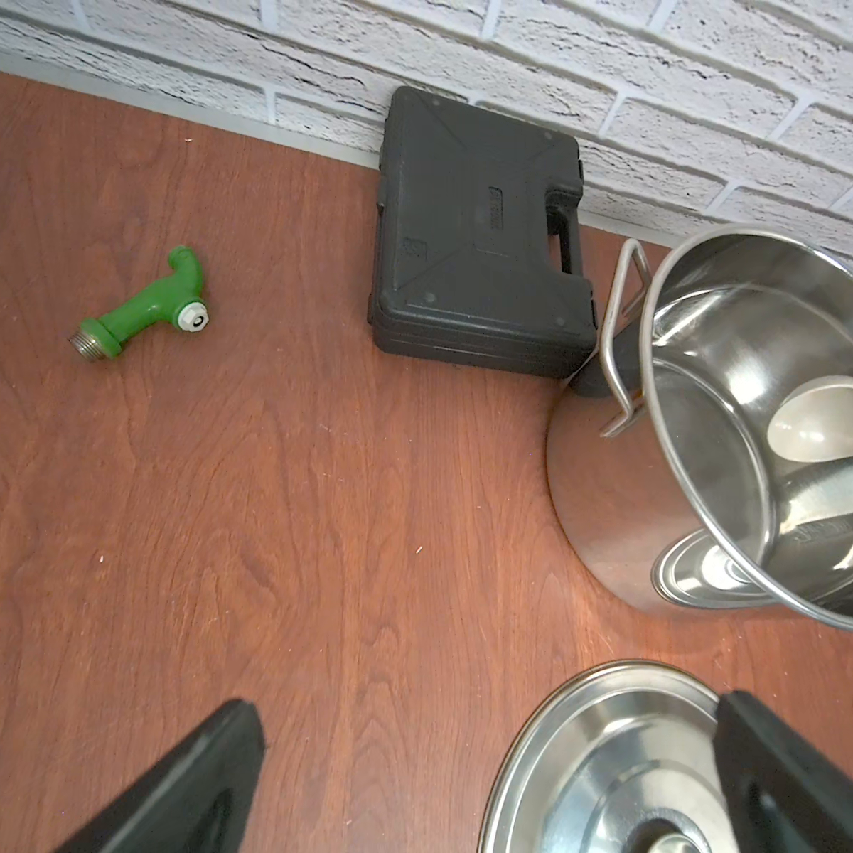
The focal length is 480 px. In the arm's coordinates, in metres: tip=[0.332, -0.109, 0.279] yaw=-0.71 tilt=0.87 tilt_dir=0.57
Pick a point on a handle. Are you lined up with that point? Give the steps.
Handle: pixel (632, 250)
Where the gripper would land if it went straight down: (367, 652)
Offset right in the picture ≈ 0.125 m
Offset up in the picture ≈ 0.218 m
Picture right, in the arm's axes = (cos(yaw), sin(yaw)) = (cos(-0.71), sin(-0.71)) = (0.758, -0.652)
Picture up, in the arm's axes = (-sin(yaw), cos(yaw)) = (0.652, 0.758)
Move = offset right · picture right + offset up · picture up = 0.125 · (0.758, -0.652) + 0.218 · (0.652, 0.758) = (0.237, 0.084) m
Target = tip + move = (0.332, -0.109) + (0.237, 0.084) = (0.569, -0.025) m
Length of the move = √(0.237² + 0.084²) = 0.251 m
Lined up (within 0.02 m)? 0.251 ≥ 0.02, so no
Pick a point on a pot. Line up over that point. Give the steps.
Pot: pixel (703, 525)
Where the gripper would land if it went straight down: (367, 652)
Offset right in the picture ≈ 0.151 m
Offset up in the picture ≈ 0.061 m
Picture right, in the arm's axes = (cos(yaw), sin(yaw)) = (cos(-0.71), sin(-0.71)) = (0.758, -0.652)
Picture up, in the arm's axes = (-sin(yaw), cos(yaw)) = (0.652, 0.758)
Move = offset right · picture right + offset up · picture up = 0.151 · (0.758, -0.652) + 0.061 · (0.652, 0.758) = (0.154, -0.052) m
Target = tip + move = (0.332, -0.109) + (0.154, -0.052) = (0.486, -0.161) m
Length of the move = √(0.154² + (-0.052)²) = 0.163 m
Lined up to begin with (within 0.02 m)? 0.163 ≥ 0.02, so no
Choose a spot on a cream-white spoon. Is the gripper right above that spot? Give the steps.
Cream-white spoon: pixel (836, 419)
Where the gripper would land if it went straight down: (367, 652)
Offset right in the picture ≈ 0.304 m
Offset up in the picture ≈ 0.147 m
Picture right, in the arm's axes = (cos(yaw), sin(yaw)) = (cos(-0.71), sin(-0.71)) = (0.758, -0.652)
Picture up, in the arm's axes = (-sin(yaw), cos(yaw)) = (0.652, 0.758)
Move = offset right · picture right + offset up · picture up = 0.304 · (0.758, -0.652) + 0.147 · (0.652, 0.758) = (0.326, -0.087) m
Target = tip + move = (0.332, -0.109) + (0.326, -0.087) = (0.658, -0.196) m
Length of the move = √(0.326² + (-0.087)²) = 0.337 m
Lined up (within 0.02 m)? 0.337 ≥ 0.02, so no
